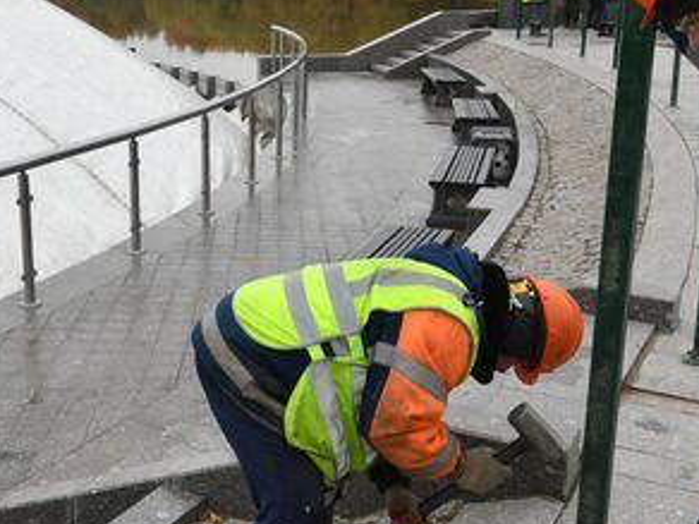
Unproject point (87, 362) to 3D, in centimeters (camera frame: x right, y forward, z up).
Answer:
(-144, 539, -55)

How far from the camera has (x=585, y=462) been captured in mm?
2751

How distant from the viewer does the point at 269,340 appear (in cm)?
262

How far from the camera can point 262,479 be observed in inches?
111

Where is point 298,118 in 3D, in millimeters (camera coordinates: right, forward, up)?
(-617, 11640, 1684)

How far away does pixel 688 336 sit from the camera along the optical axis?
16.9ft

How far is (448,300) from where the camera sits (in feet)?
8.33

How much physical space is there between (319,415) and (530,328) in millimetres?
587

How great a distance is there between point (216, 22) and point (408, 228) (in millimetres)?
52322

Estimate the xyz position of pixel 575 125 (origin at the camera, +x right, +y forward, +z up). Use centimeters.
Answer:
(295, 1365, 183)

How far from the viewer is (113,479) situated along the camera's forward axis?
12.8 feet

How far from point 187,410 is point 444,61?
18217 millimetres

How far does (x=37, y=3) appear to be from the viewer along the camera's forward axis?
1412cm

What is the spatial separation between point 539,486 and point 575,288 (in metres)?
2.09

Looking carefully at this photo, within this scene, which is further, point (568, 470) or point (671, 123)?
point (671, 123)

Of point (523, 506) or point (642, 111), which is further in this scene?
point (523, 506)

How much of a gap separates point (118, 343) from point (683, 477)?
3.14 meters

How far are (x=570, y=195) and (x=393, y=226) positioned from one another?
2.36 metres

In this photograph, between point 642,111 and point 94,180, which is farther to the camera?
point 94,180

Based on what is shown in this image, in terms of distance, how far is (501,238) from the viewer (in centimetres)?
801

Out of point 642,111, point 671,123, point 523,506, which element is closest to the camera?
point 642,111

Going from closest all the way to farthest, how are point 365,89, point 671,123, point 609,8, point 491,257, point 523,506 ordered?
point 523,506, point 491,257, point 671,123, point 365,89, point 609,8

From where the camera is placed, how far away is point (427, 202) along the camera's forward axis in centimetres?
1031
